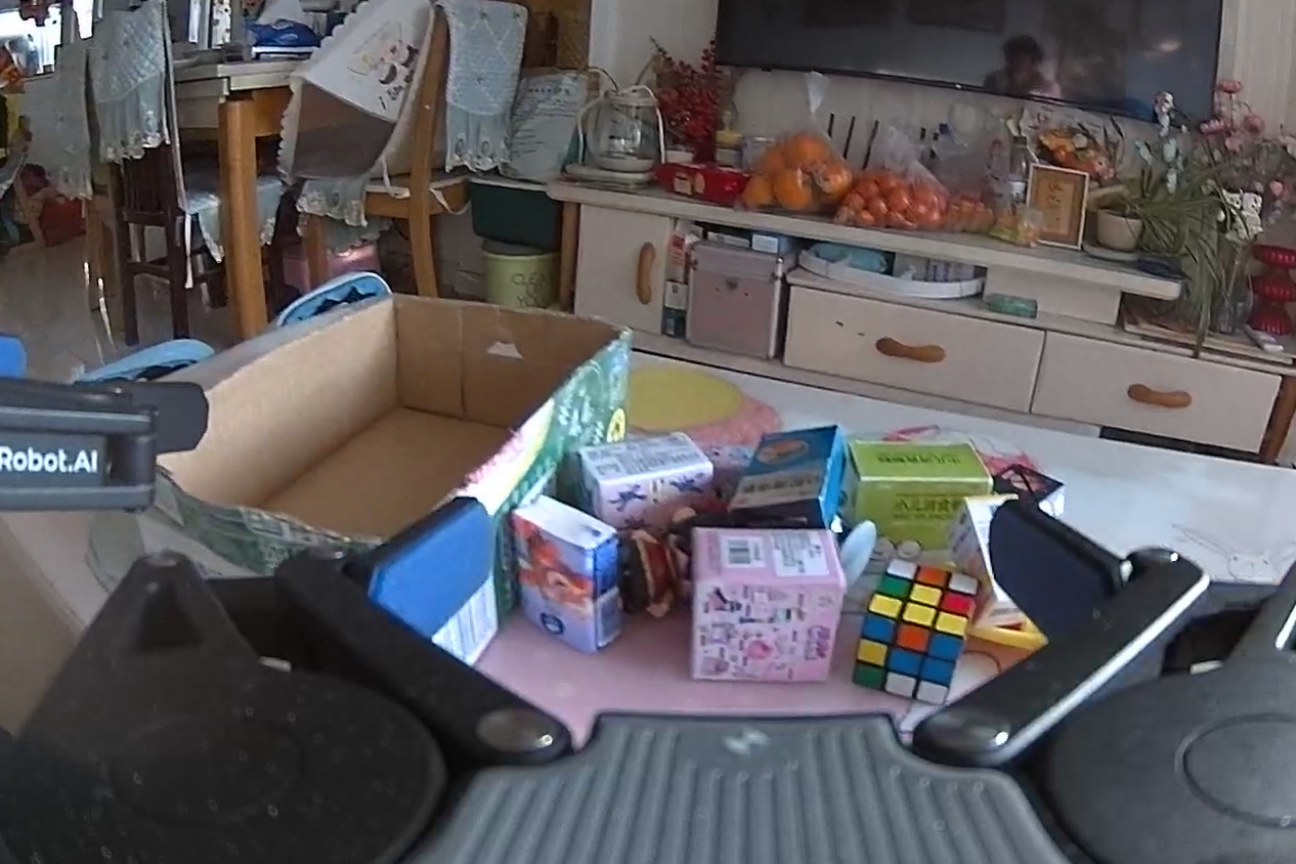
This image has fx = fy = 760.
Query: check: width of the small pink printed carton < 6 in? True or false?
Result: True.
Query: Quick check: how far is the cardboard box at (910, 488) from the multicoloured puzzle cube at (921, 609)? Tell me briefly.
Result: ~3.6 in
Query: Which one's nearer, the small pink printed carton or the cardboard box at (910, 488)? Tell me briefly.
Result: That would be the small pink printed carton.
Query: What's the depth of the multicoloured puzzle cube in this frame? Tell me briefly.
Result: Estimated at 13.5 in.
